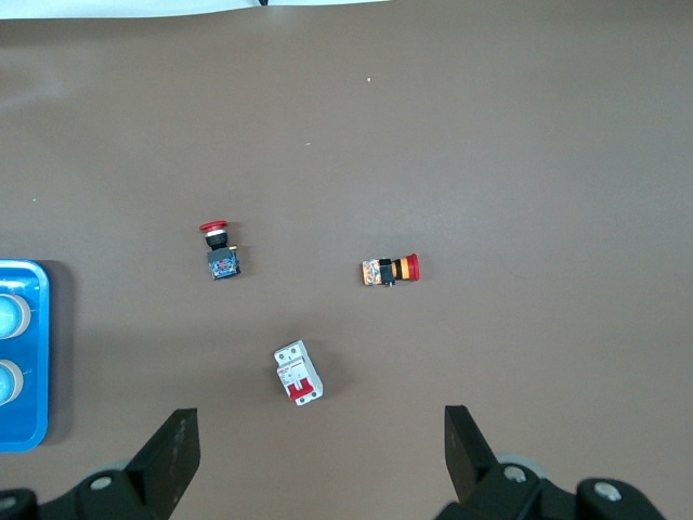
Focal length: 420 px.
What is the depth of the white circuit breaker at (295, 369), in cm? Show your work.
Real span ≈ 7.8 cm
Edges: (285, 346), (310, 400)
Span in pixels = sqrt((310 - 285)^2 + (400 - 346)^2) = 60 px
Depth = focal length * real span / span in pixels = 420 * 7.8 / 60 = 54.6 cm
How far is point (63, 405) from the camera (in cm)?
59.9
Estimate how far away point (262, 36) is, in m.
0.60
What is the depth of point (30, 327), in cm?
59.7
